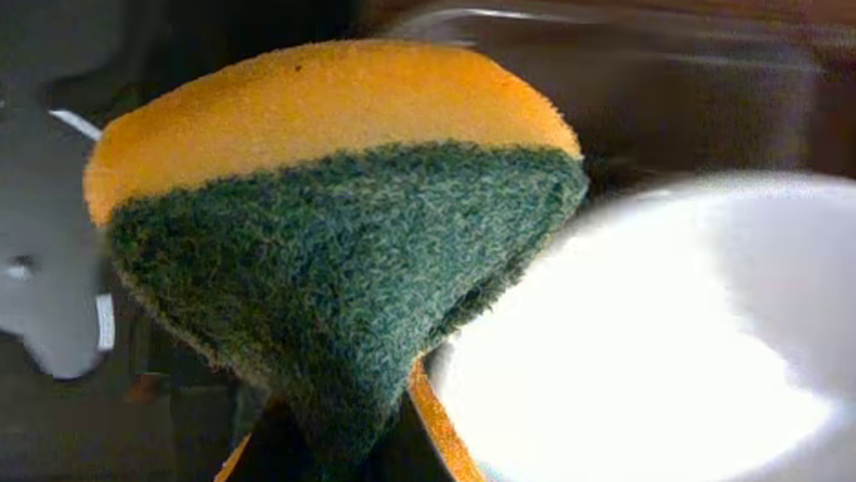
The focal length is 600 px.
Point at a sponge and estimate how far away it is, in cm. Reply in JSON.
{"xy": [334, 192], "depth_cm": 6.5}
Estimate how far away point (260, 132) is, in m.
0.07
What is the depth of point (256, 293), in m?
0.07
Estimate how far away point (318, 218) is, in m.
0.07
